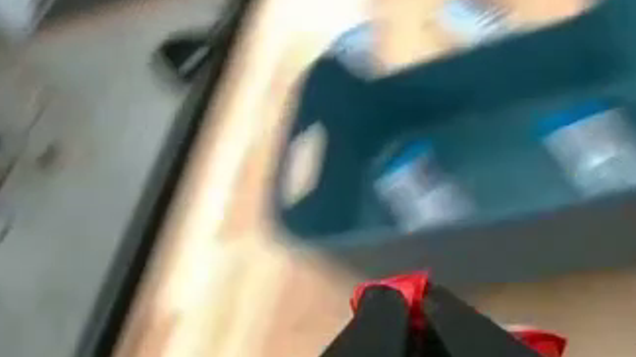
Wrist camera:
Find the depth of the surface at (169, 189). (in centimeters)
Approx. 50.8 centimeters
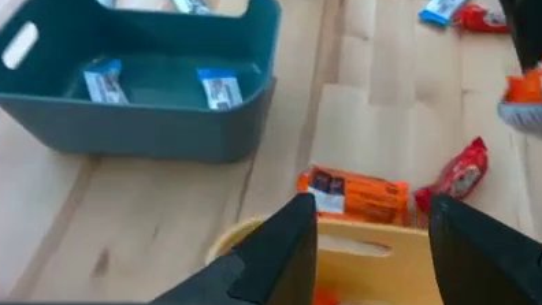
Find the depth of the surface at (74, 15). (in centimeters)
Approx. 40.6 centimeters
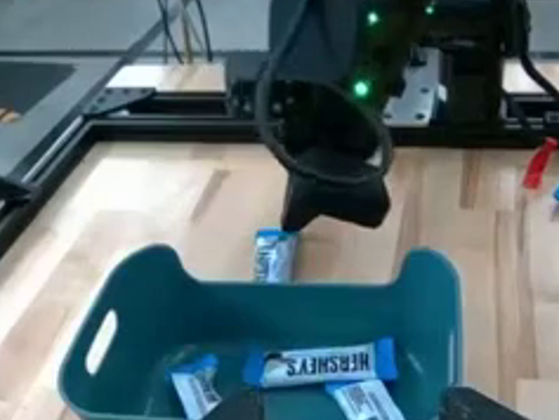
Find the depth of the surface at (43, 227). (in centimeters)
Approx. 65.3 centimeters
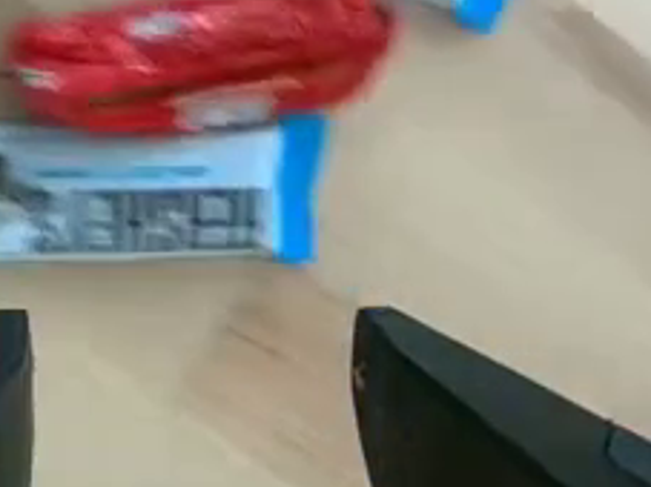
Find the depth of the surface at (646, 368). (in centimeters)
Approx. 25.0 centimeters
